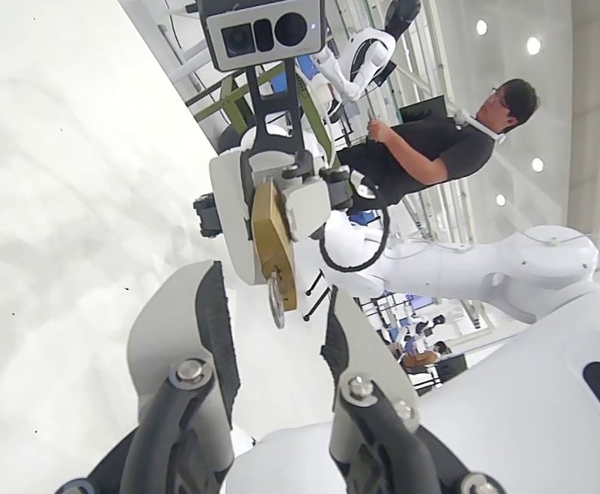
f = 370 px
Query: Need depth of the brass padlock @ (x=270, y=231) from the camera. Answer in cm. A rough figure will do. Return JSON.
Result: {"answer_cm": 14}
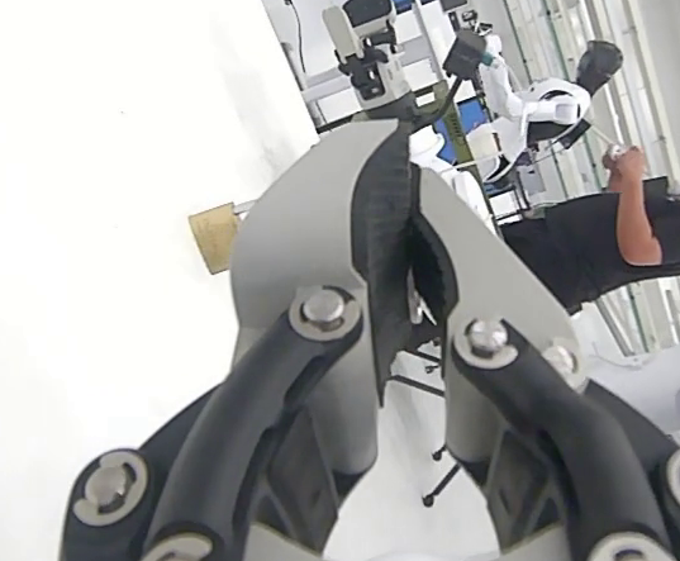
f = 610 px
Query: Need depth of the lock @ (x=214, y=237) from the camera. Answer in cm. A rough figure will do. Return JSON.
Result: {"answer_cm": 44}
